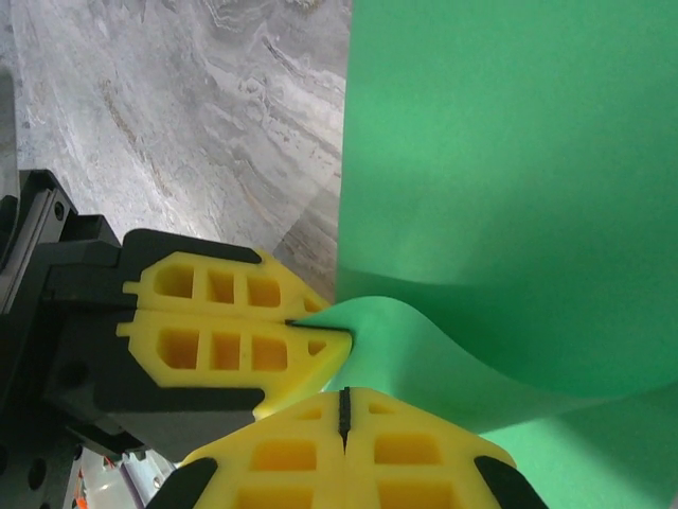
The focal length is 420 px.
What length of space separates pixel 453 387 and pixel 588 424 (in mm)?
29

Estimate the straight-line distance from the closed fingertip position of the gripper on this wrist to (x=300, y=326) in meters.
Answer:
0.03

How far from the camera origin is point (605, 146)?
7.5 centimetres

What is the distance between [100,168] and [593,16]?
338 millimetres

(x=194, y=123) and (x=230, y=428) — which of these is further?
(x=194, y=123)

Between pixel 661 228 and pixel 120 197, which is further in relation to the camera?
pixel 120 197

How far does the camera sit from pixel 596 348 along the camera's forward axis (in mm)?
82

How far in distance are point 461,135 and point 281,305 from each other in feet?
0.22

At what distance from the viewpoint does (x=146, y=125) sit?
0.23 m

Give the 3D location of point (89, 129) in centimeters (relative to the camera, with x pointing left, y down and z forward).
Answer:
(19.6, -9.8, 32.0)

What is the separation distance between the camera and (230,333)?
10.9 cm

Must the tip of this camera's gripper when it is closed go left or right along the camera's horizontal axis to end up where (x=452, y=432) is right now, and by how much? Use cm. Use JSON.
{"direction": "right", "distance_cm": 1.8}

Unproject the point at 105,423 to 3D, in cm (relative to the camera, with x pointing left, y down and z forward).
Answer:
(5.8, 4.2, 10.2)

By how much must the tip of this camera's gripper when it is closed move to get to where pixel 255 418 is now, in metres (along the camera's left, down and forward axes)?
(0.022, 0.006, 0.010)

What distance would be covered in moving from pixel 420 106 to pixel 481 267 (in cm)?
4.2

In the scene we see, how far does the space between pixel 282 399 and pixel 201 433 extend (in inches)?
0.92

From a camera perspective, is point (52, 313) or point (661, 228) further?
point (52, 313)

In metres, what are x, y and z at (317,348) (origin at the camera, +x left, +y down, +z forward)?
(0.007, 0.027, 0.122)

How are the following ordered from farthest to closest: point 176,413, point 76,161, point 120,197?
1. point 76,161
2. point 120,197
3. point 176,413

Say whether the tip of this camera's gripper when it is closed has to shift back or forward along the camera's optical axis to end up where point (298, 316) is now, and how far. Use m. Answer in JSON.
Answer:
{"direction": "forward", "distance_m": 0.028}

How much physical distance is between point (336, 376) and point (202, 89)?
133 millimetres

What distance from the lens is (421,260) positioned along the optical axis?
0.11 metres

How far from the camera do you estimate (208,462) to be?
62mm

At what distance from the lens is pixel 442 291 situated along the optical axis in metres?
0.11

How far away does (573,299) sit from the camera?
84 millimetres

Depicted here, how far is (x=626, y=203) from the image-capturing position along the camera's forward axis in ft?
0.24

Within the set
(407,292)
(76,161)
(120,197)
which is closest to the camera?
(407,292)
